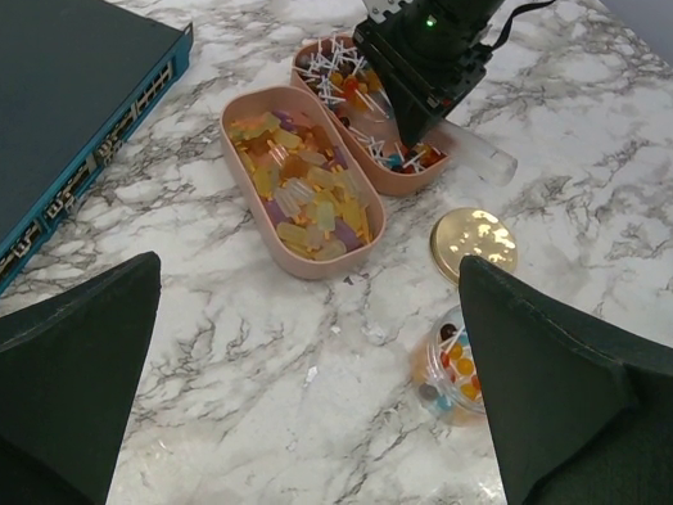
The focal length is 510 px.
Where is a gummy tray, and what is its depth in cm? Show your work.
Position in the image: (274, 99)
Endpoints: (249, 205), (350, 156)
Size in pixels = √((350 - 249)² + (205 - 156)²) = 112 px
Real size ≈ 10.6 cm
Depth = focal length × real size / size in pixels = 510 × 10.6 / 112 = 48.3 cm
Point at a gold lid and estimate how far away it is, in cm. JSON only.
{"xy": [465, 231], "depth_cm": 48.2}
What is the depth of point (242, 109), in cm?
48.5
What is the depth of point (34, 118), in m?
0.423
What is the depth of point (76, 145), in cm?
41.7
